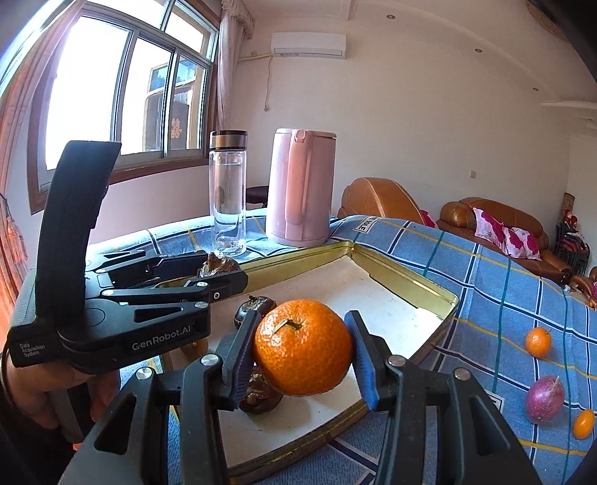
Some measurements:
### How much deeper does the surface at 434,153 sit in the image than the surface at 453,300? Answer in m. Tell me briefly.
Roughly 1.88 meters.

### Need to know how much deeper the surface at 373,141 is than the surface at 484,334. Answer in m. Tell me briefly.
1.94 meters.

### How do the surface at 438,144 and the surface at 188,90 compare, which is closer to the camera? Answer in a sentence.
The surface at 188,90 is closer.

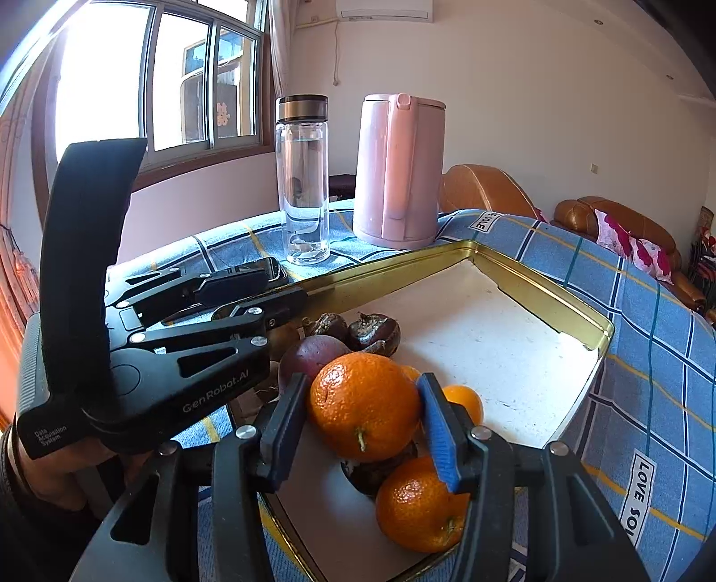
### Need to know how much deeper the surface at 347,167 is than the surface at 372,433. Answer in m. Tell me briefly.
2.16 meters.

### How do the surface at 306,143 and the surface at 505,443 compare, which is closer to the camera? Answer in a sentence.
The surface at 505,443 is closer.

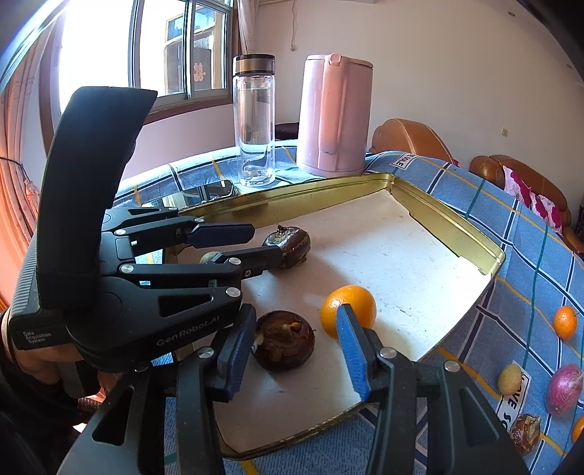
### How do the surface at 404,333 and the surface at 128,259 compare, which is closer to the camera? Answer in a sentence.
The surface at 128,259 is closer.

